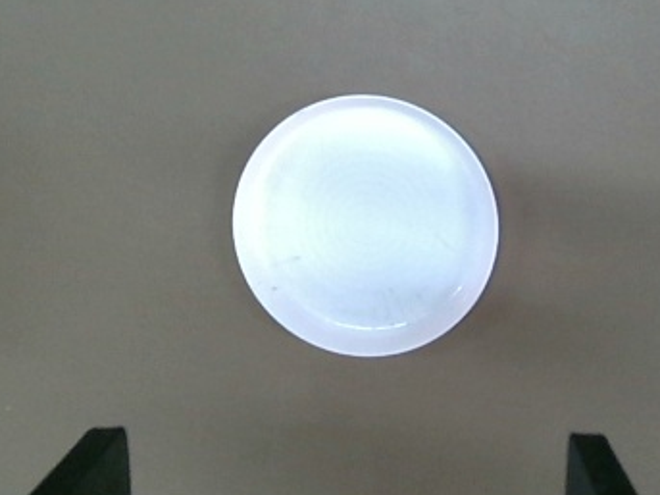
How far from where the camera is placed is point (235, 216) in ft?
1.76

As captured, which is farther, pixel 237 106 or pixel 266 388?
pixel 266 388

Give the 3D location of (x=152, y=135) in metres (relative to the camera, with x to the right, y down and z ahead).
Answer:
(-0.127, -0.082, 0.551)

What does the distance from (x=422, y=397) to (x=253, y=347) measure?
13.3 centimetres

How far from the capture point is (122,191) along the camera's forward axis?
566 millimetres

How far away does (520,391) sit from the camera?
549 millimetres

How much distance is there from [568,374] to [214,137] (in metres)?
0.31

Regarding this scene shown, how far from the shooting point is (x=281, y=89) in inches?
20.68

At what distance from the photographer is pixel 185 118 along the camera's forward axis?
0.54 m

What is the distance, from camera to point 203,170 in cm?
55.1

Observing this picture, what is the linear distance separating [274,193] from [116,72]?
0.14m

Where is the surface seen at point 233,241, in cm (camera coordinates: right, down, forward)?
(-6.9, -0.5, 56.0)

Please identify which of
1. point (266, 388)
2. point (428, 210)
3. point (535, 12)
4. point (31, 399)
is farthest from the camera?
point (31, 399)

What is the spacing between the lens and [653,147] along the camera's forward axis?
488mm

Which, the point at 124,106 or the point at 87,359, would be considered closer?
the point at 124,106

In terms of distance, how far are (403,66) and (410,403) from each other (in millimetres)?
249

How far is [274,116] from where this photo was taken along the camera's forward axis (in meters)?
0.53

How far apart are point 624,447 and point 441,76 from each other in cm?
30.4

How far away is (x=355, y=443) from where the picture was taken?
58.3 cm

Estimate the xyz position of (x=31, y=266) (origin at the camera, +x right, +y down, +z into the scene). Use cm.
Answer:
(-22.6, 1.3, 59.5)

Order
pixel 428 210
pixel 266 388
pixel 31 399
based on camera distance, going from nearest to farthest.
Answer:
pixel 428 210 < pixel 266 388 < pixel 31 399

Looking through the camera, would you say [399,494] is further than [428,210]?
Yes

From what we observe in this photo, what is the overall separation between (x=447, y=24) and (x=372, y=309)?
0.687 ft
